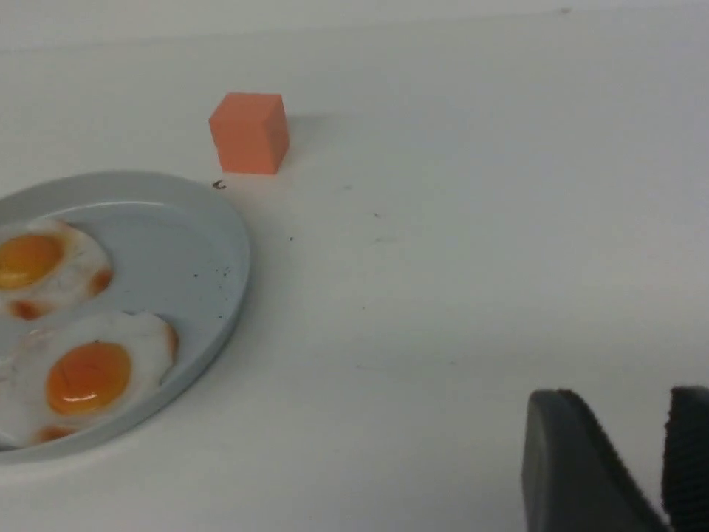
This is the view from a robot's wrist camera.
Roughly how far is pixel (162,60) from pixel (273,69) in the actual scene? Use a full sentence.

A string stretched from pixel (162,60) to pixel (273,69) would measure 9.7 centimetres.

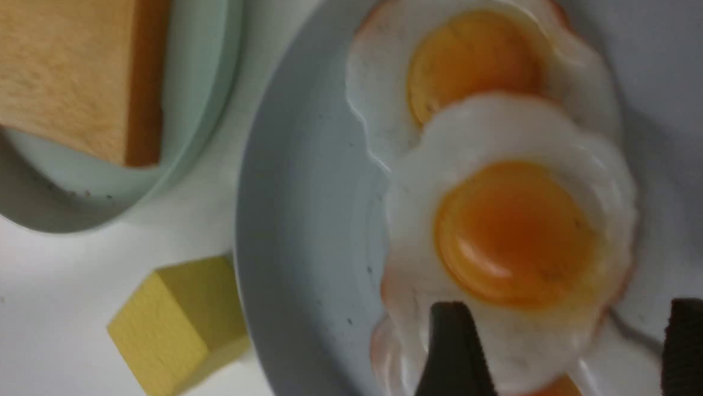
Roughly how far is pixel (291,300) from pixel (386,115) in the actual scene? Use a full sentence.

A string stretched from pixel (291,300) to pixel (386,115) would measure 7.5 centimetres.

